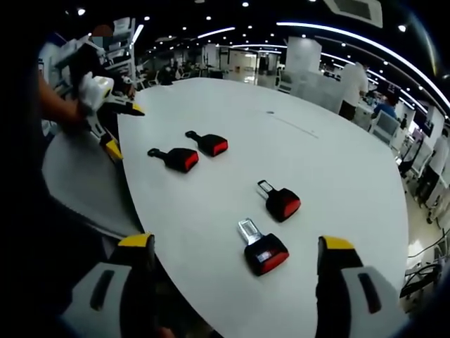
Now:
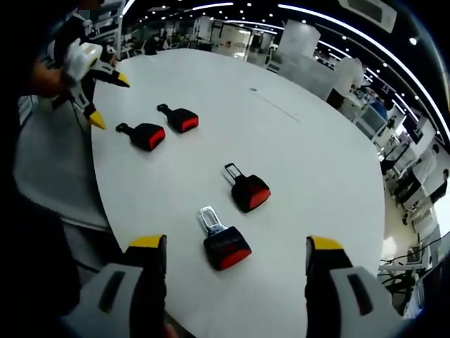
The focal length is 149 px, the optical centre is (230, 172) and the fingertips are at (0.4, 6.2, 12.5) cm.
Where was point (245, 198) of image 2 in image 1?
[278, 209]
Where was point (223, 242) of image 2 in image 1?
[262, 248]
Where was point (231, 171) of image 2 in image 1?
[264, 187]
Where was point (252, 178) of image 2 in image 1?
[283, 191]
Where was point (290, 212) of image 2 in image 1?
[320, 218]
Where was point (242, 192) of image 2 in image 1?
[276, 204]
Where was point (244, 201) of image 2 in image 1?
[278, 211]
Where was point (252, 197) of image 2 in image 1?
[285, 208]
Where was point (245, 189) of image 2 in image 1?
[277, 201]
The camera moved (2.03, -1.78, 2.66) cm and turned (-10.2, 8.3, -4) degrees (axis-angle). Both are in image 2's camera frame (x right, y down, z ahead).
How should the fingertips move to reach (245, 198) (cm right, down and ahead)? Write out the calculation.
Match in image 1: (278, 209)
Lens distortion: too large to triangulate
Depth ≈ 21.4 cm
Right of the camera ≈ 2.1 cm
Down from the camera ≈ 3.9 cm
Offset = (right, down, depth) − fingertips = (2.1, 3.9, 21.4) − (0.4, 6.2, 12.5) = (1.7, -2.3, 8.9) cm
Between the fingers? no
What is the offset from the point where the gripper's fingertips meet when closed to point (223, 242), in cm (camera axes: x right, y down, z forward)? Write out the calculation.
Match in image 1: (262, 248)
Lens distortion: too large to triangulate
Depth ≈ 16.9 cm
Right of the camera ≈ -0.9 cm
Down from the camera ≈ 8.7 cm
Offset = (right, down, depth) − fingertips = (-0.9, 8.7, 16.9) − (0.4, 6.2, 12.5) = (-1.3, 2.5, 4.4) cm
Between the fingers? no
